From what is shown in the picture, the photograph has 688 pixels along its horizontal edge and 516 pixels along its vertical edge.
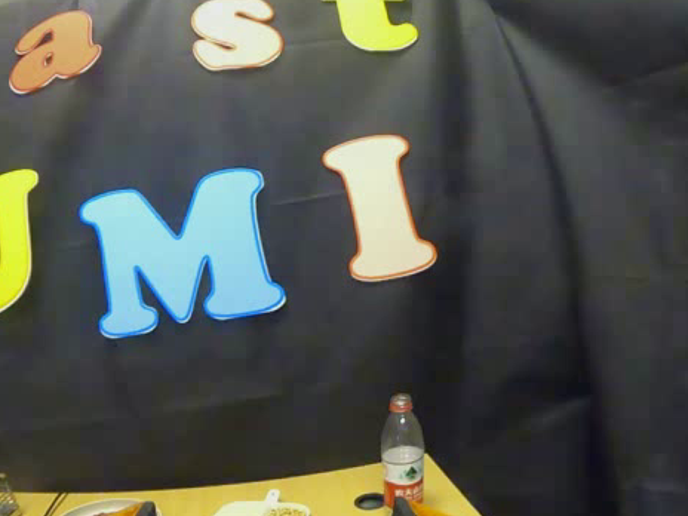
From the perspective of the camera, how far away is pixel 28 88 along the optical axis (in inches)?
30.66

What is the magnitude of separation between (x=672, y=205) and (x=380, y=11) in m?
0.731

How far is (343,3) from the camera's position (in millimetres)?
918

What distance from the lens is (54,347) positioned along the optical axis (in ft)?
2.486

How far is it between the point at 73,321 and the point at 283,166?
1.675 feet

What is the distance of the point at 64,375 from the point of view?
75.7 centimetres

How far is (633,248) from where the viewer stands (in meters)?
0.687

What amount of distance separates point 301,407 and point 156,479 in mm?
334

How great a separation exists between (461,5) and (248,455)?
46.60 inches

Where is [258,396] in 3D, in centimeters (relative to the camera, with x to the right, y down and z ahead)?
(-15.2, 28.5, 82.1)

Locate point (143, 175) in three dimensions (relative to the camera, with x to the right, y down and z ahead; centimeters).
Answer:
(-36.3, -18.1, 81.3)

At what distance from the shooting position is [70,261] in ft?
2.548

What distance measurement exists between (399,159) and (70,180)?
62.7cm

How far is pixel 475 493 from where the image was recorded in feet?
2.765

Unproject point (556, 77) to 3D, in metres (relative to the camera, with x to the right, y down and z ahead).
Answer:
(0.421, -0.401, 0.803)

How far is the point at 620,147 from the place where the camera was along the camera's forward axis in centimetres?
69.2

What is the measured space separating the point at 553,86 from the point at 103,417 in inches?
44.35

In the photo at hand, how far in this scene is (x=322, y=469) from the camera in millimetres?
828
